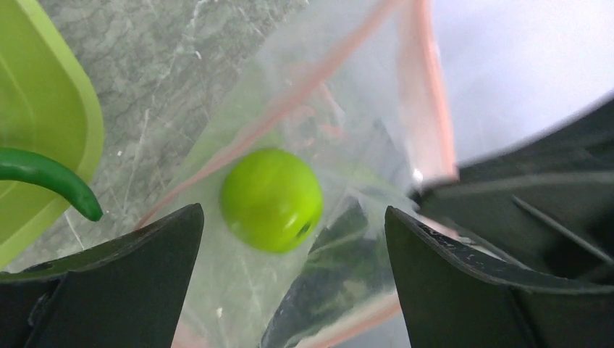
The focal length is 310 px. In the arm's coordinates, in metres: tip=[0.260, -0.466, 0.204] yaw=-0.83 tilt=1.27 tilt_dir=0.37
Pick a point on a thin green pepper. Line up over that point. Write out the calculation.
Thin green pepper: pixel (26, 167)
Where the gripper would land: (135, 223)
Error right in the picture ≈ -0.087 m
Error up in the picture ≈ 0.019 m
Picture right, in the arm's axes = (cos(yaw), sin(yaw)) = (cos(-0.83), sin(-0.83)) = (0.675, -0.738)
Picture up, in the arm's axes = (-sin(yaw), cos(yaw)) = (0.738, 0.675)
Move = error right × picture right + error up × picture up = -0.087 × (0.675, -0.738) + 0.019 × (0.738, 0.675) = (-0.045, 0.077) m
New position = tip + move = (0.260, -0.466) + (-0.045, 0.077) = (0.215, -0.389) m
Distance to move = √((-0.045)² + 0.077²) = 0.089 m
Lined up before the move (within 0.02 m)? 0.089 ≥ 0.02, so no
